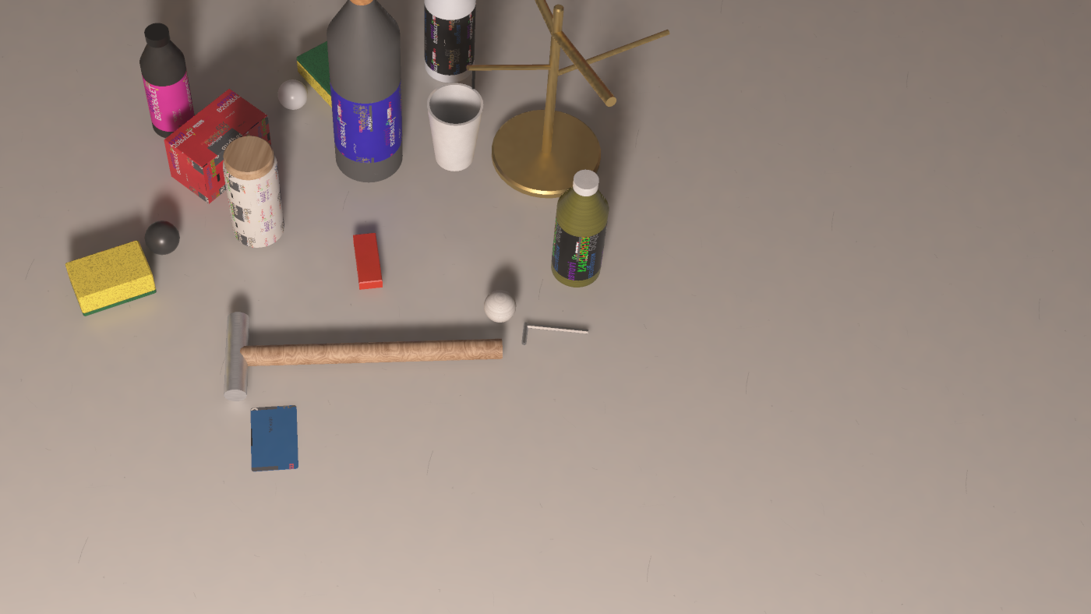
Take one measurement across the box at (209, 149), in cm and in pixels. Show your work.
Actual size ≈ 13.8 cm
Edge pixels: (177, 181), (254, 106)
Size in the image = sqrt((254 - 177)^2 + (181 - 106)^2) = 107 px
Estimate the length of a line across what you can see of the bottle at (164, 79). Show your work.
Actual size ≈ 5.6 cm
Edge pixels: (143, 83), (187, 75)
Size in the image = sqrt((187 - 143)^2 + (83 - 75)^2) = 45 px
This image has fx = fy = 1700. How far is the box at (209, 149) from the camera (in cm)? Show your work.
Distance = focal length * actual size / size in the image = 1700 * 13.8 / 107 = 219.3 cm
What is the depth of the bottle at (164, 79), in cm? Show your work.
Distance = focal length * actual size / size in the image = 1700 * 5.6 / 45 = 211.6 cm
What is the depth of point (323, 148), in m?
2.247
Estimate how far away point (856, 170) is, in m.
2.276
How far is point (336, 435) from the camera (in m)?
2.004
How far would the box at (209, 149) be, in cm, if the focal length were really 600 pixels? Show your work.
Distance = focal length * actual size / size in the image = 600 * 13.8 / 107 = 77.4 cm
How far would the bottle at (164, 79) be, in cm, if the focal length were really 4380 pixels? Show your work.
Distance = focal length * actual size / size in the image = 4380 * 5.6 / 45 = 545.1 cm
